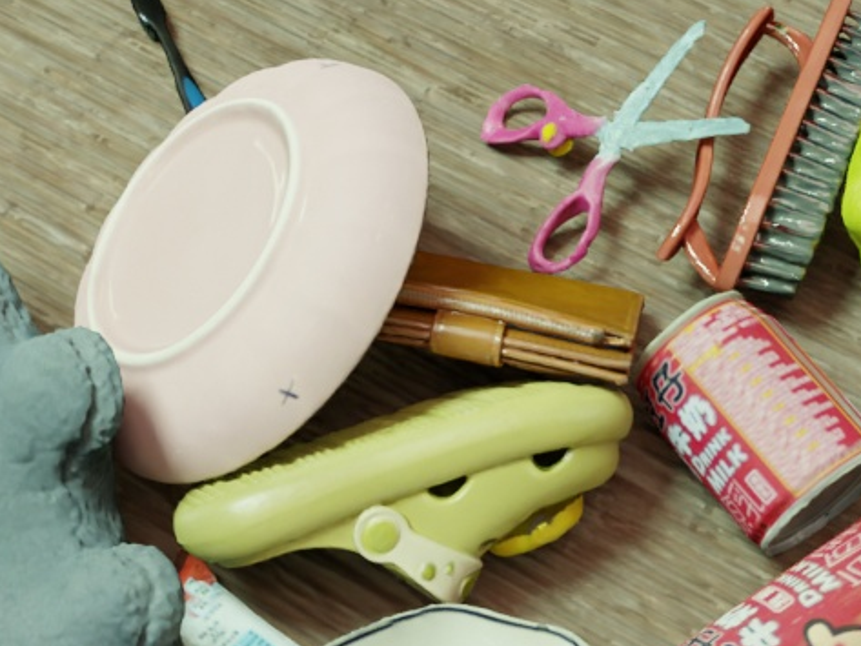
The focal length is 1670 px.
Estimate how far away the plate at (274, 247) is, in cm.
67.8
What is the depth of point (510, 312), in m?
0.68
